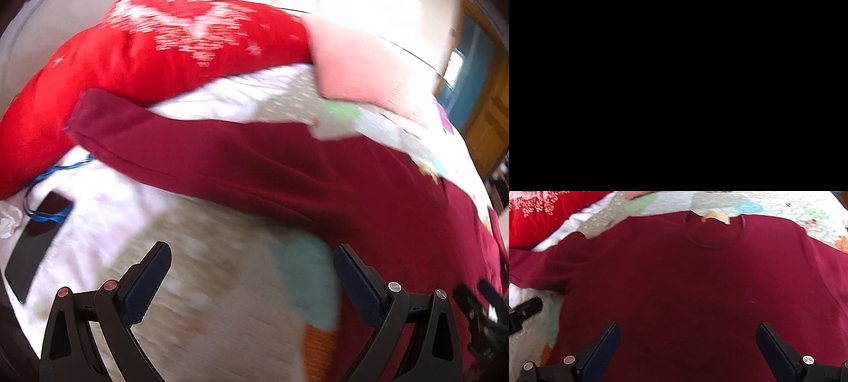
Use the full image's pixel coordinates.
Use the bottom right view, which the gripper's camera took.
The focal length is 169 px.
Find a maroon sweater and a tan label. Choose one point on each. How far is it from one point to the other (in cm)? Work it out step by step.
Maroon sweater: at (698, 288), depth ≈ 18.7 cm
Tan label: at (716, 216), depth ≈ 28.0 cm
Offset across the image ≈ 12.6 cm
Depth offset = 28.0 - 18.7 = 9.3 cm
Total distance = sqrt(offset across the image^2 + depth offset^2) = sqrt(12.6^2 + 9.3^2) = 15.7 cm
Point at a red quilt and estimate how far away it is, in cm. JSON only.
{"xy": [556, 192], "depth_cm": 33.3}
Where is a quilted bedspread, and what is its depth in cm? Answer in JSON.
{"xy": [780, 203], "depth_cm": 31.0}
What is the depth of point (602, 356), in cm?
8.0
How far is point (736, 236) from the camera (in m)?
0.241
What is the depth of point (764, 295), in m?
0.170
